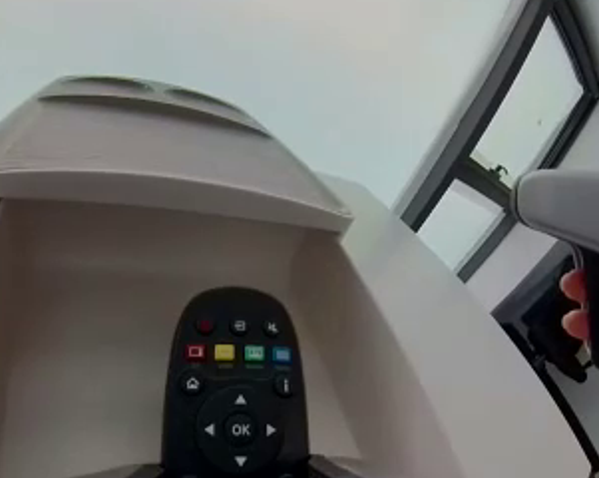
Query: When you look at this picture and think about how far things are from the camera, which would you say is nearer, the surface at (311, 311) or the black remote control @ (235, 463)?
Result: The black remote control @ (235, 463).
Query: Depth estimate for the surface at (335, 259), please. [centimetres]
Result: 18.6 centimetres.
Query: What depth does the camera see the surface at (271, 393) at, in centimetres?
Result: 8.8 centimetres.
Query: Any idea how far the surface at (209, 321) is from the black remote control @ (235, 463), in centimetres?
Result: 4.7 centimetres.
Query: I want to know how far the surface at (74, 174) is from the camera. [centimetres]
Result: 9.7 centimetres.
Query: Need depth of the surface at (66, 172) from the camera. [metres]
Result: 0.095 metres.
